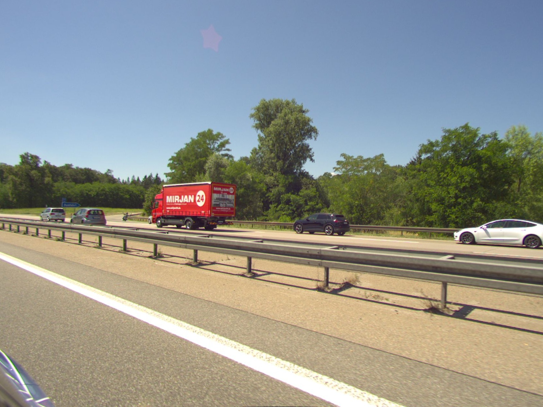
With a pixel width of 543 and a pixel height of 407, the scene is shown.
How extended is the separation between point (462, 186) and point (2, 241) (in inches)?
1100

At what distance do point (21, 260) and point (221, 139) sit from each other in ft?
198

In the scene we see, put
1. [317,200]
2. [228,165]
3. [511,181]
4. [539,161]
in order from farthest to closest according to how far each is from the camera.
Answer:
[317,200], [228,165], [511,181], [539,161]

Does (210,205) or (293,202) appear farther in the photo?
(293,202)

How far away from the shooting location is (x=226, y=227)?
26.6m

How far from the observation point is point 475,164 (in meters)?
24.0

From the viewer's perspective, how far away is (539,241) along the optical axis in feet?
52.4

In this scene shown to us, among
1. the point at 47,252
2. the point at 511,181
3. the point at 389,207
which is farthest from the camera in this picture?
the point at 389,207

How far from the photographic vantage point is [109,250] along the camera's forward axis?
12.2 m

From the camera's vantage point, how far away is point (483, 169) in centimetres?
2371

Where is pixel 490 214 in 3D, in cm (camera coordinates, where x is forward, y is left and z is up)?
(2380, -1573, -77)

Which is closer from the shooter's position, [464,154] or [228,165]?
[464,154]

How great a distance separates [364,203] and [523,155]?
13024 millimetres

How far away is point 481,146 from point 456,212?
552cm

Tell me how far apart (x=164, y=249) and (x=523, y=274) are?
11030mm

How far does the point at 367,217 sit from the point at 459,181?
8.71m

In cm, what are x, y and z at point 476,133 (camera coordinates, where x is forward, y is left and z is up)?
(2485, -1537, 512)

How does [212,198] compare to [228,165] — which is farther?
[228,165]

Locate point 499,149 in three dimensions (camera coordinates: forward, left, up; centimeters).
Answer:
(2350, -1617, 373)

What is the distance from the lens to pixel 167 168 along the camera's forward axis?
7011 centimetres

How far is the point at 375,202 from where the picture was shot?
112 feet

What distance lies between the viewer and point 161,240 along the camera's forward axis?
9122 mm

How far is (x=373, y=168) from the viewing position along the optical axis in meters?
30.8
